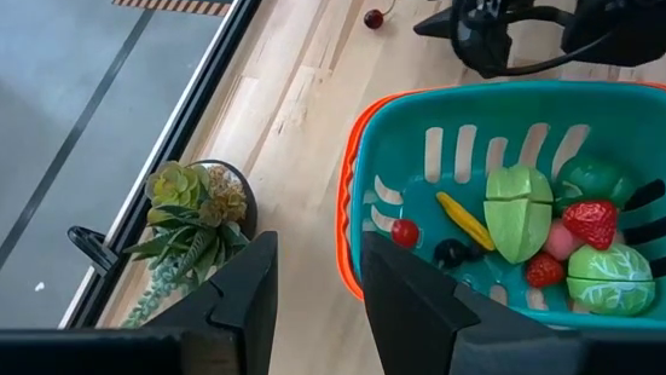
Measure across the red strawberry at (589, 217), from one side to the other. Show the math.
True size ~ 3.1 cm
Edges: (589, 201), (589, 244)
Size in the image = 244 - 201 = 43 px
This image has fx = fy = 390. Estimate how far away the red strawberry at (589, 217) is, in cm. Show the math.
Depth = focal length * true size / size in the image = 390 * 3.1 / 43 = 28.1 cm
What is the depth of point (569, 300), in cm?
29.8
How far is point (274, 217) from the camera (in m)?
0.402
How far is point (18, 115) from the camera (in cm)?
196.3
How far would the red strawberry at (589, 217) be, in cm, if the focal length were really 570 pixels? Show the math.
Depth = focal length * true size / size in the image = 570 * 3.1 / 43 = 41.1 cm
